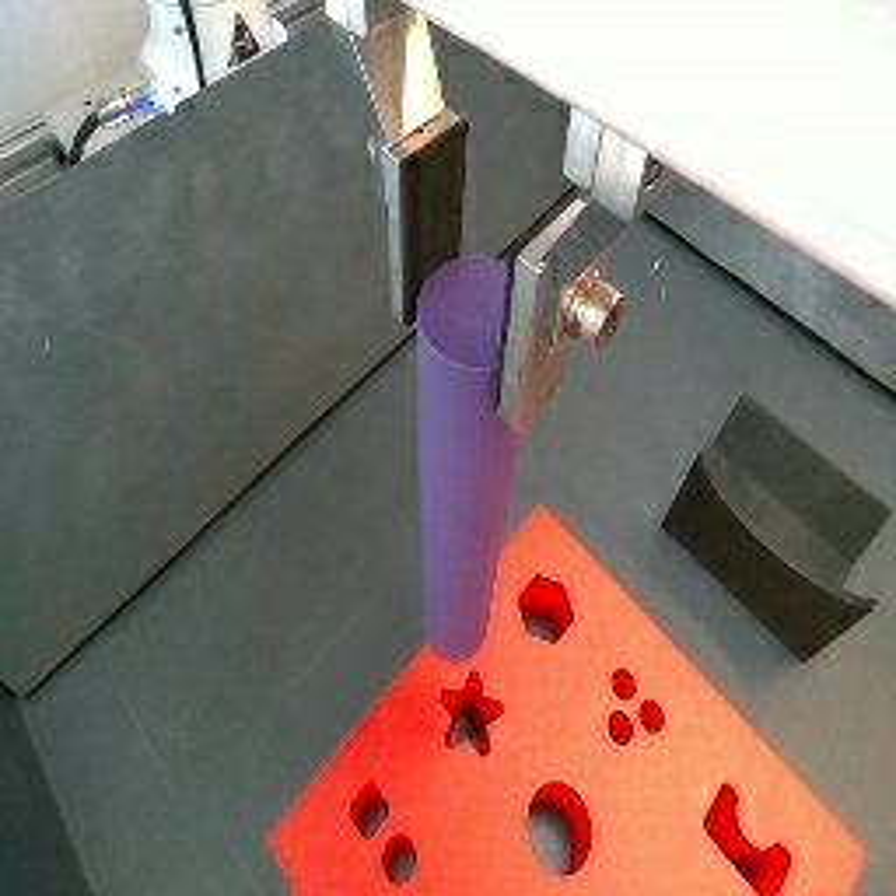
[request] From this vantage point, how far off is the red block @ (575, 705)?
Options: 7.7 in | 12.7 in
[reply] 12.7 in
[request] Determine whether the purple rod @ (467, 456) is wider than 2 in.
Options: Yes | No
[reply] No
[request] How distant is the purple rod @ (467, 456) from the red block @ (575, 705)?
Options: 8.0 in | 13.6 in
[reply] 8.0 in
